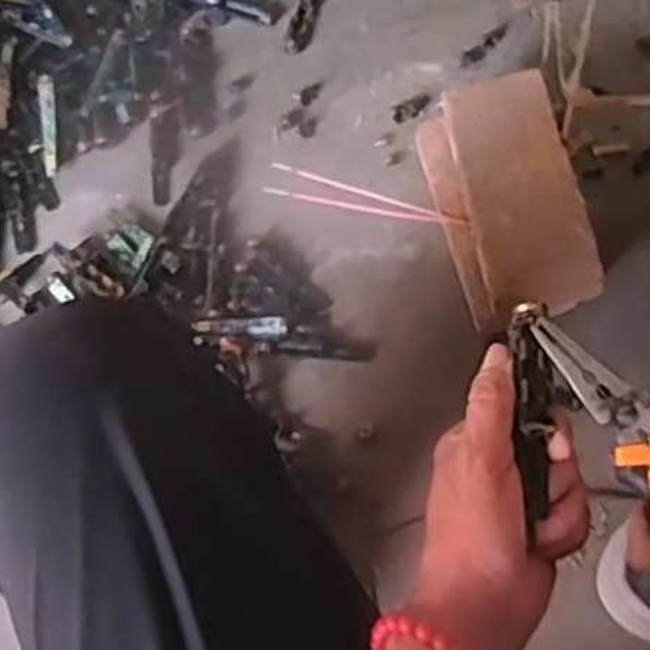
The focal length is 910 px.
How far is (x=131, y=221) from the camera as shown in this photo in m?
0.930

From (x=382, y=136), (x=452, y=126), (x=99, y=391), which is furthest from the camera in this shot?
(x=382, y=136)

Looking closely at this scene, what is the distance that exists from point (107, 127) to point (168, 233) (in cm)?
14.1

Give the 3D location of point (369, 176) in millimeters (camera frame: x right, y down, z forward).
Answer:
(46, -151, 913)

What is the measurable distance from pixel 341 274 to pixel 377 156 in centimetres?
13.1

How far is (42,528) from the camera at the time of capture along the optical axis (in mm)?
398

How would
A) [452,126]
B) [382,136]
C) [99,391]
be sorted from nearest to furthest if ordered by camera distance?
[99,391], [452,126], [382,136]

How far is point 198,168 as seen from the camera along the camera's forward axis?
94.9 cm

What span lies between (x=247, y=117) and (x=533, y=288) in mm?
357

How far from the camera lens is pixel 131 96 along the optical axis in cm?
96.1

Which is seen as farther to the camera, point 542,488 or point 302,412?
point 302,412

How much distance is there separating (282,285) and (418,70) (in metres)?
0.278

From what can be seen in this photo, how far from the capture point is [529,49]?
925mm

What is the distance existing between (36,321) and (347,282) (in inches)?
19.62

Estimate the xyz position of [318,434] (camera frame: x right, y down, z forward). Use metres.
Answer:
(-0.004, 0.097, 0.854)

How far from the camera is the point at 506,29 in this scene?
92.6cm

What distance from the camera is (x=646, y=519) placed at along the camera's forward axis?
0.387 meters

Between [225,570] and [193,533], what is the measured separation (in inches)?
0.84

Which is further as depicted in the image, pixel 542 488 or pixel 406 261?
pixel 406 261

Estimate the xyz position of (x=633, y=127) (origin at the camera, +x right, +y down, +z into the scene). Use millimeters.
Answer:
(317, -202, 897)

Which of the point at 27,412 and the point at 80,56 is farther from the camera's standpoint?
the point at 80,56

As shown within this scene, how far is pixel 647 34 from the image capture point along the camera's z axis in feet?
2.975

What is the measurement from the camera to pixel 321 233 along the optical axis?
2.987 ft
